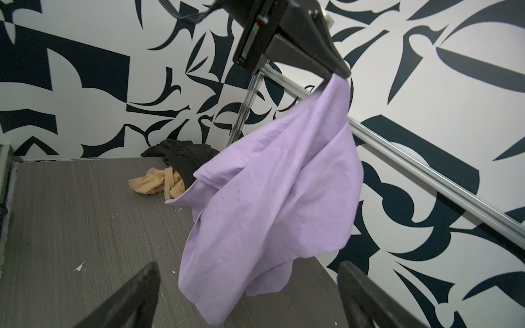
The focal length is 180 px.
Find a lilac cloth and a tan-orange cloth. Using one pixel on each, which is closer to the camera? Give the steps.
Lilac cloth: pixel (272, 197), depth ≈ 17.8 cm
Tan-orange cloth: pixel (159, 180), depth ≈ 55.2 cm
Compare the depths: 17.8 < 55.2
Closer: lilac cloth
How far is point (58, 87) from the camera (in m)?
0.49
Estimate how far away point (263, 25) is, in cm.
15.8
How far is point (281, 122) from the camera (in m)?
0.20
